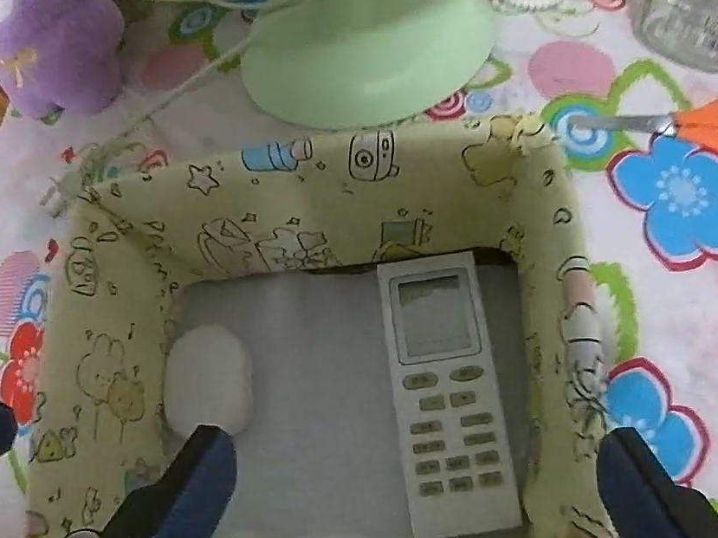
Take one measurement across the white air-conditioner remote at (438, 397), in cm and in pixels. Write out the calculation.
True size ≈ 4.2 cm
Edges: (395, 405), (498, 388)
Size in the image = √((498 − 395)² + (405 − 388)²) = 104 px
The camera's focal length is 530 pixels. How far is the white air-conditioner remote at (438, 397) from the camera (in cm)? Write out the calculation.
Depth = focal length × true size ÷ size in the image = 530 × 4.2 ÷ 104 = 21.4 cm
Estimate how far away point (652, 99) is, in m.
0.289
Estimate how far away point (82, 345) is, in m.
0.181
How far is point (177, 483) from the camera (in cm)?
8.9
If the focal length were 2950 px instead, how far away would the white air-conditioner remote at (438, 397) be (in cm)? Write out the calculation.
Depth = focal length × true size ÷ size in the image = 2950 × 4.2 ÷ 104 = 119.1 cm
